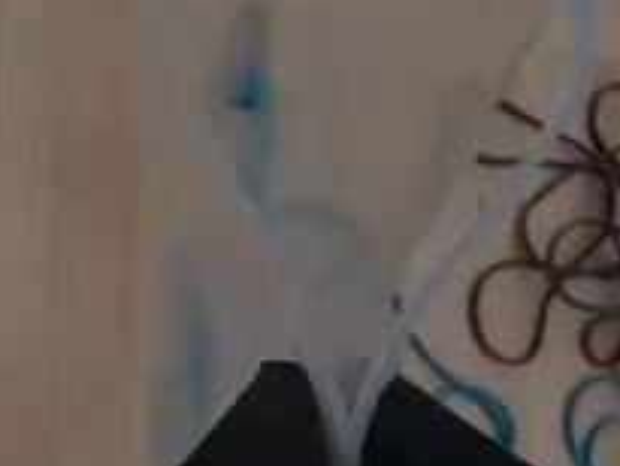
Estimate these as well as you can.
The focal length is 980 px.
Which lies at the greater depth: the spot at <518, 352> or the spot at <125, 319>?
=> The farther one is the spot at <518, 352>.
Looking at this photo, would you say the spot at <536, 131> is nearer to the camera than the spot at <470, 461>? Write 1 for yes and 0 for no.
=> 0
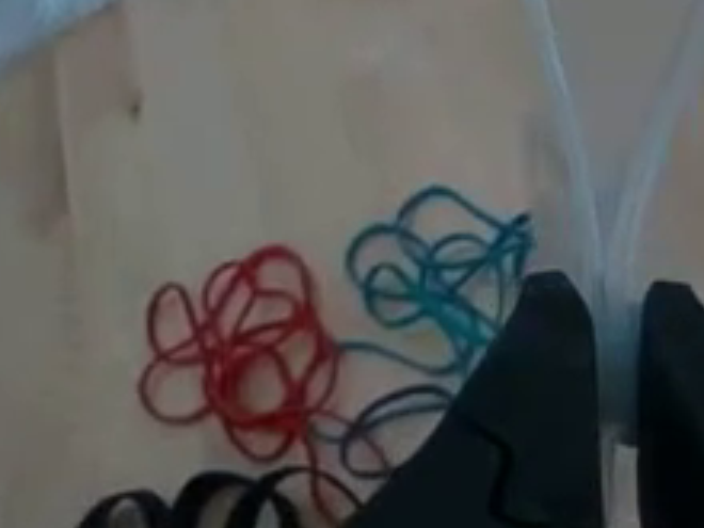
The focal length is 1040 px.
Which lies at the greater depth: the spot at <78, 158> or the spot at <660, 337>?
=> The farther one is the spot at <78, 158>.
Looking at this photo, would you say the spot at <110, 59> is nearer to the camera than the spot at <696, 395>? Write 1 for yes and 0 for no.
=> 0
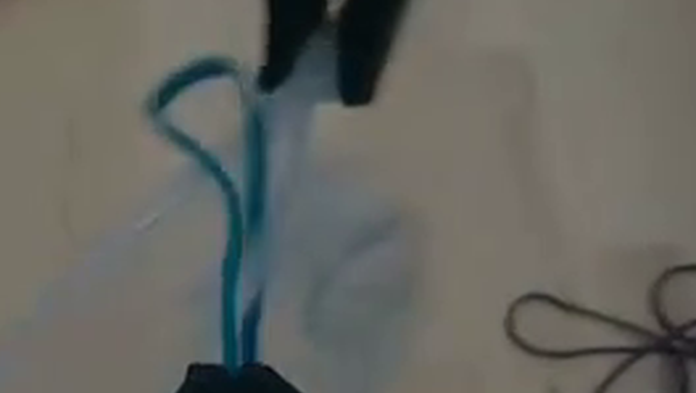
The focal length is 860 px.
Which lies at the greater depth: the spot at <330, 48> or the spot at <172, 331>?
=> The farther one is the spot at <172, 331>.
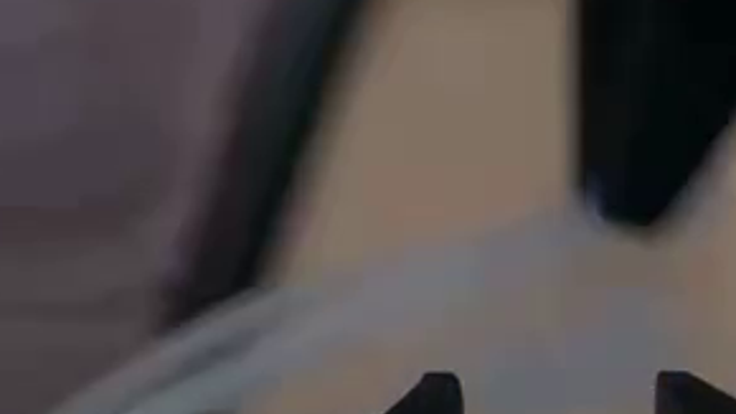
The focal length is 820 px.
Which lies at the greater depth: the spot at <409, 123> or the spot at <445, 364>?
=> The farther one is the spot at <409, 123>.
